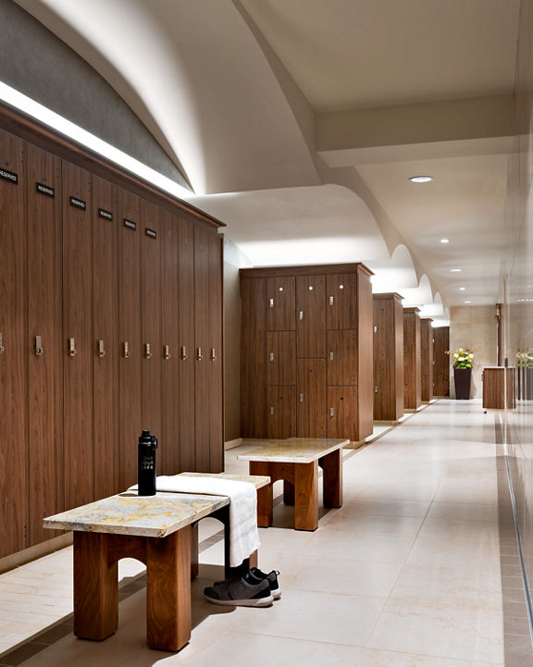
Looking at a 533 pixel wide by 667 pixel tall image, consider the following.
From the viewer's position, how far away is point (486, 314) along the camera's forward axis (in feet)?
87.0

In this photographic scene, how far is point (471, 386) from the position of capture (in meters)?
26.1

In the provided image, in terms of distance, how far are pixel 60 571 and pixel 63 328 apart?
1.58m

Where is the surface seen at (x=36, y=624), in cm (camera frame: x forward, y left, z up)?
(340, 112, -142)

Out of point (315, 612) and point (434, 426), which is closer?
point (315, 612)

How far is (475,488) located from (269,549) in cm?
315

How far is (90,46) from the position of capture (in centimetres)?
510

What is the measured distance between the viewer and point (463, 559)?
14.8 ft

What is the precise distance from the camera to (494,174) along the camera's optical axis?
8406mm

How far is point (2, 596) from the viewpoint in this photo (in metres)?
3.81

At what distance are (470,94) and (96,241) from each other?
3.48 m

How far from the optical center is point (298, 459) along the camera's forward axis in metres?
5.18

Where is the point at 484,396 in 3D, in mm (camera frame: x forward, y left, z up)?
(18750, -5860, -1692)

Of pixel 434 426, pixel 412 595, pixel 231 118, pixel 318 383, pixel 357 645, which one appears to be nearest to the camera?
pixel 357 645

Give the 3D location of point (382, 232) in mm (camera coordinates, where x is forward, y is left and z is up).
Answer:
(9617, -1602, 1391)

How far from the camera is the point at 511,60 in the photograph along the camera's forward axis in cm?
543

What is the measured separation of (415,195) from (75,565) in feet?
24.4

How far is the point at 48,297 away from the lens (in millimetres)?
4637

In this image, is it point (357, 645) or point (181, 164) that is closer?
point (357, 645)

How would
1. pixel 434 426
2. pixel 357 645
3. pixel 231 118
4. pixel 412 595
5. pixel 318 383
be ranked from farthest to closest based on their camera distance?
pixel 434 426 → pixel 318 383 → pixel 231 118 → pixel 412 595 → pixel 357 645

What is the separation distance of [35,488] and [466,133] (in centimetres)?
459

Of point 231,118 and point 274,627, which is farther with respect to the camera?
point 231,118

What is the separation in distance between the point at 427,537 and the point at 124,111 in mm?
4152
